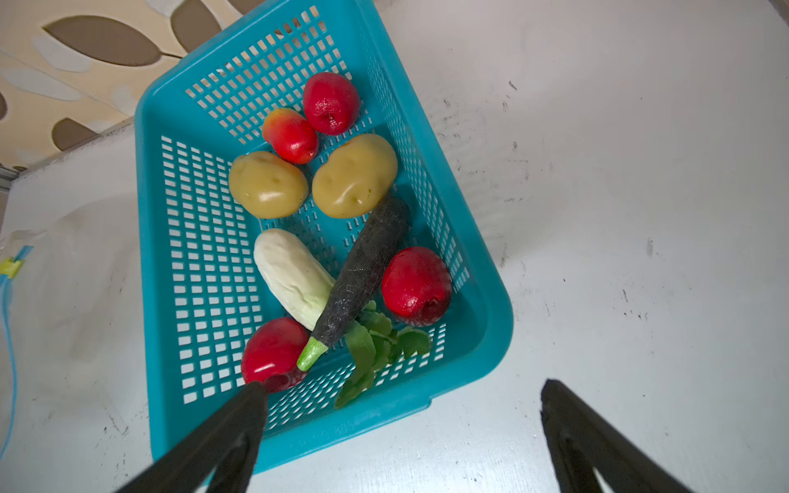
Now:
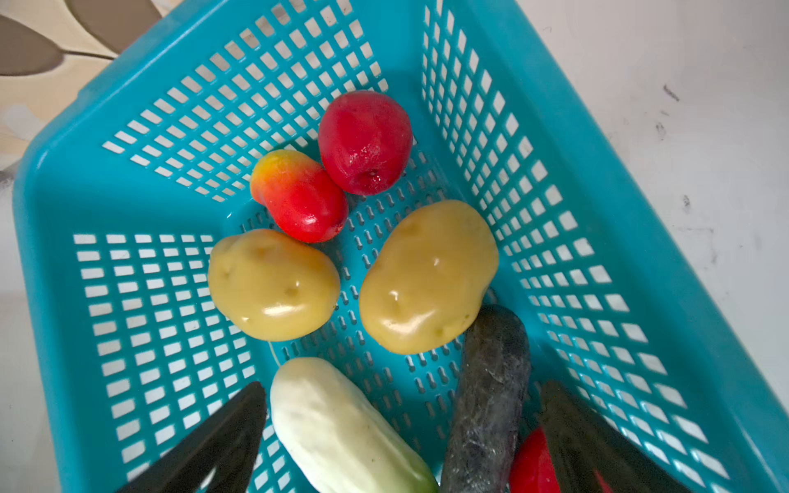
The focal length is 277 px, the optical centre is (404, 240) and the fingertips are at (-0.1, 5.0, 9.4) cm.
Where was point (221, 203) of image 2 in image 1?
[243, 144]
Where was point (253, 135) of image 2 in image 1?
[267, 98]
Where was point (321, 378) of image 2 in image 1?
[286, 235]
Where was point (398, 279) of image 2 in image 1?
[335, 167]
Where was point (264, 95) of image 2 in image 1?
[276, 73]
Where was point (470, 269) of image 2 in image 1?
[375, 163]
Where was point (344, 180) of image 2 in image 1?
[314, 120]
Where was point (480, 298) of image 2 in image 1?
[383, 185]
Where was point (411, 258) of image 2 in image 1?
[343, 156]
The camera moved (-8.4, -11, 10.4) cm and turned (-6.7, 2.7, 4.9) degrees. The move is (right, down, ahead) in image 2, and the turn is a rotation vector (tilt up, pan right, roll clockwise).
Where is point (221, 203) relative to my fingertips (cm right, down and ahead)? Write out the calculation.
Same point in image 1: (243, 144)
Lens distortion: small, but non-square pixels can throw off triangulation
Depth by eye ≈ 23.2 cm
Right of the camera ≈ -15.4 cm
Down from the camera ≈ -2.9 cm
From the fingertips = (right, down, depth) - fingertips = (-15.4, -2.9, 23.2) - (-0.1, 5.0, 9.4) = (-15.3, -7.9, 13.8) cm
If I closed now, would that point be between the fingertips? no
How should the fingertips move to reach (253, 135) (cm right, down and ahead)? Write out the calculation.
Same point in image 1: (267, 98)
Lens distortion: small, but non-square pixels can throw off triangulation
Depth by eye ≈ 19.7 cm
Right of the camera ≈ -10.8 cm
Down from the camera ≈ -7.0 cm
From the fingertips = (right, down, depth) - fingertips = (-10.8, -7.0, 19.7) - (-0.1, 5.0, 9.4) = (-10.7, -12.0, 10.3) cm
If I closed now, would that point be between the fingertips? no
